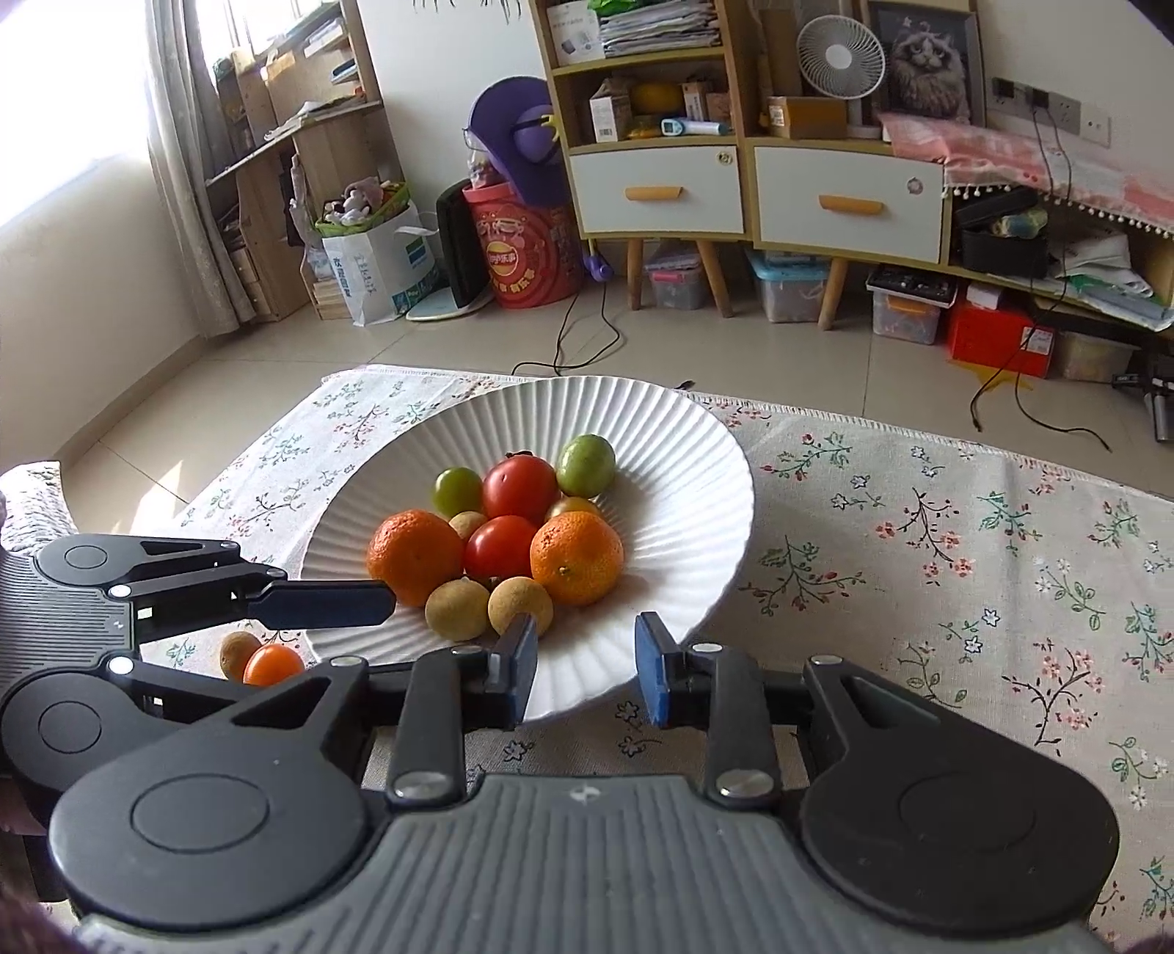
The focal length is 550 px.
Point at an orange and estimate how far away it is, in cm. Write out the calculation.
Location: (577, 555)
Edge pixels: (545, 524), (608, 592)
Apparent size = sqrt((608 - 545)^2 + (592 - 524)^2) = 93 px
Physical size: about 3.5 cm
Distance = focal length * physical size / apparent size = 550 * 3.5 / 93 = 20.7 cm
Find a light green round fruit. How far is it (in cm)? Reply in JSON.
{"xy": [458, 604], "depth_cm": 20.4}
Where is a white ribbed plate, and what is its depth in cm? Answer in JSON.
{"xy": [679, 505], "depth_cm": 23.4}
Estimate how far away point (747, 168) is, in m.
0.837
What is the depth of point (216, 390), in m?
1.504
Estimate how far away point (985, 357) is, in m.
0.823
